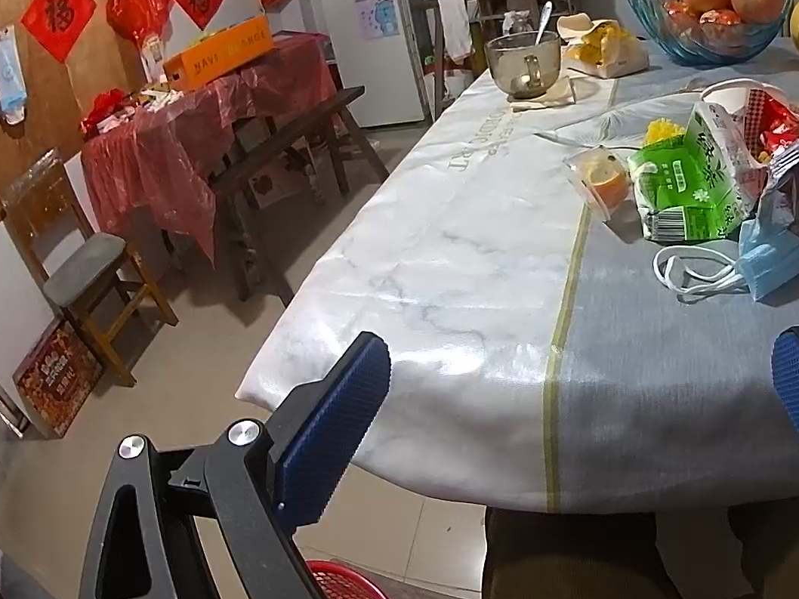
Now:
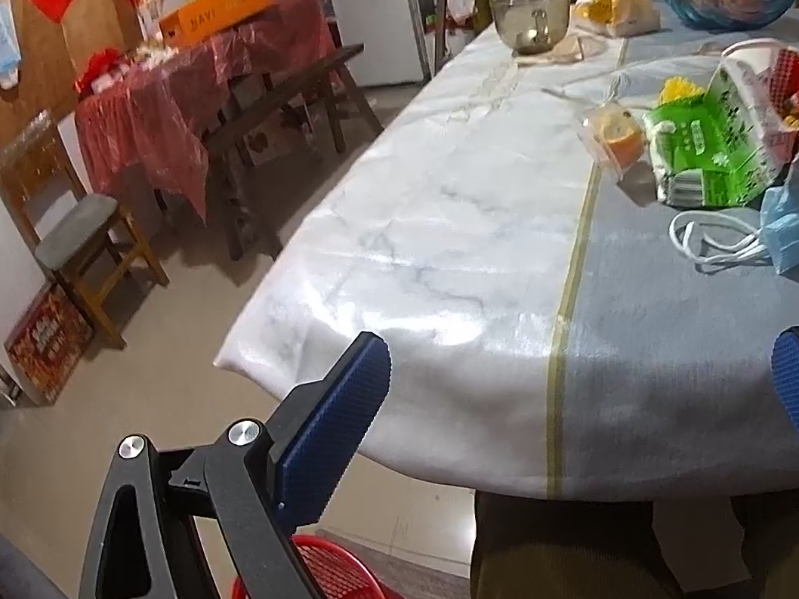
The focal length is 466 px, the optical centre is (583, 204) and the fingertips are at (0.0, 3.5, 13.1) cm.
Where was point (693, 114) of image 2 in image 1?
[674, 155]
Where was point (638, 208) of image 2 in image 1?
[625, 245]
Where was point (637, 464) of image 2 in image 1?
[628, 479]
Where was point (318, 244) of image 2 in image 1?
[330, 286]
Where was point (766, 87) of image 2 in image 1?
[740, 126]
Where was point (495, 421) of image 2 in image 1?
[497, 442]
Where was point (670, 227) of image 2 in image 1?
[654, 262]
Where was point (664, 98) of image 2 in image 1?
[648, 140]
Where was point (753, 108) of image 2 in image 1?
[724, 149]
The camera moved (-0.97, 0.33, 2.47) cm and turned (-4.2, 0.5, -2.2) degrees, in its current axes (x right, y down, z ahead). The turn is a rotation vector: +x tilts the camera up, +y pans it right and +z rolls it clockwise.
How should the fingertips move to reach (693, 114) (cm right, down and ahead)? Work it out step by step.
In image 1: (674, 155)
Lens distortion: too large to triangulate
Depth by eye: about 31.0 cm
Right of the camera: about 7.6 cm
Down from the camera: about -6.2 cm
From the fingertips = (right, down, depth) - fingertips = (7.6, -6.2, 31.0) - (0.0, 3.5, 13.1) = (7.6, -9.7, 17.9) cm
If I closed now, would that point be between the fingertips? no
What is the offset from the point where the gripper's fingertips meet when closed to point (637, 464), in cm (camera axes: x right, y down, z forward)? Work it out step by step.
In image 1: (628, 479)
Lens distortion: too large to triangulate
Depth by eye: about 20.1 cm
Right of the camera: about 2.6 cm
Down from the camera: about 12.7 cm
From the fingertips = (right, down, depth) - fingertips = (2.6, 12.7, 20.1) - (0.0, 3.5, 13.1) = (2.6, 9.2, 7.0) cm
If I closed now, would that point be between the fingertips? no
